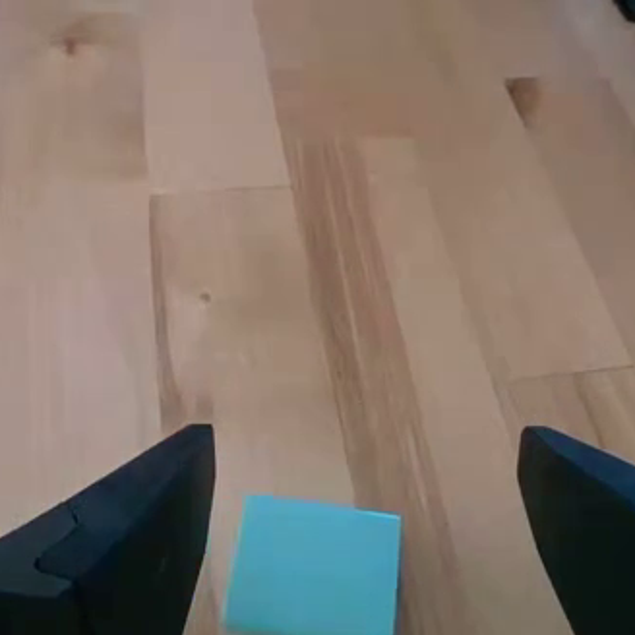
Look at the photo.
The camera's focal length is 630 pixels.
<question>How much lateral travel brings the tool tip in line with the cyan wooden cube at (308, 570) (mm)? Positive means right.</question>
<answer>-10</answer>
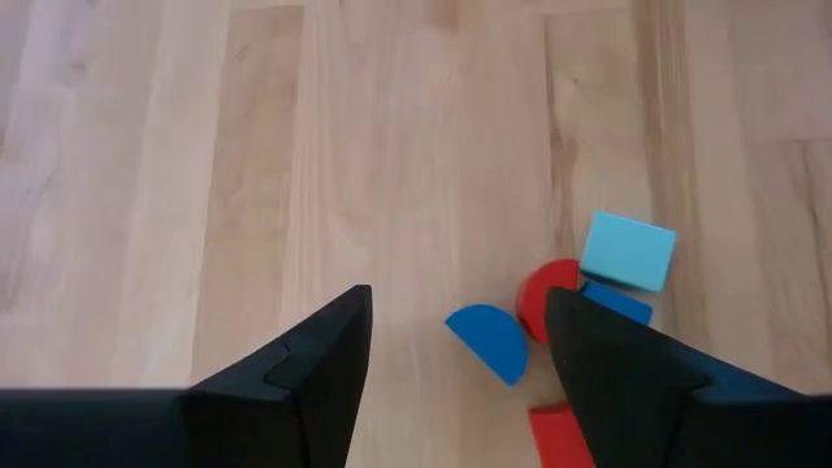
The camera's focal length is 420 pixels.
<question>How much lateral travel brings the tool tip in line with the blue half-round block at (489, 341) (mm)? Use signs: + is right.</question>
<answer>+19</answer>
